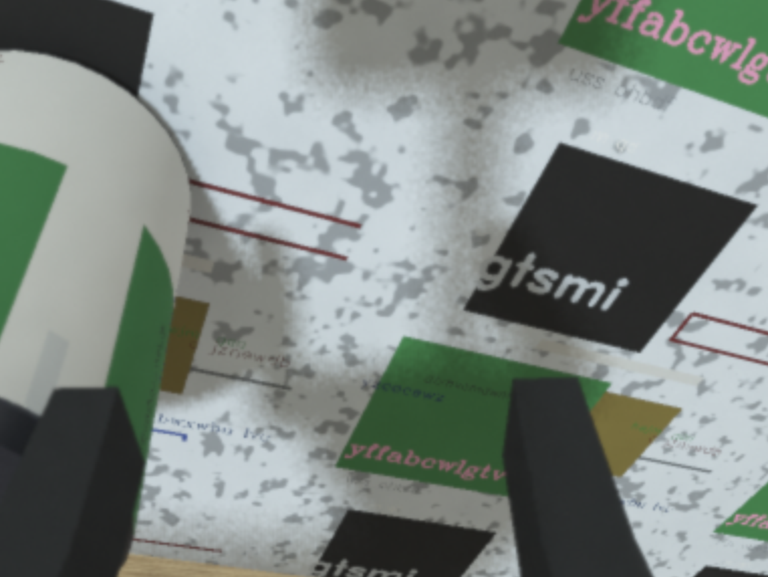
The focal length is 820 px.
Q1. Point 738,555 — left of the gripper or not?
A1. No.

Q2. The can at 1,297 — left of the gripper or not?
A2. Yes.

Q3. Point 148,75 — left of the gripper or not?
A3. Yes.

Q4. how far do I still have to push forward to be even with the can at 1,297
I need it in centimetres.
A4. Roughly 2.1 cm.

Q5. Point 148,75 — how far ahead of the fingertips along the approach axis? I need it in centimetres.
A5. About 10.8 cm along the axis.

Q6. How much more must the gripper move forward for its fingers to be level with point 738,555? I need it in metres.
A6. 0.117 m more.

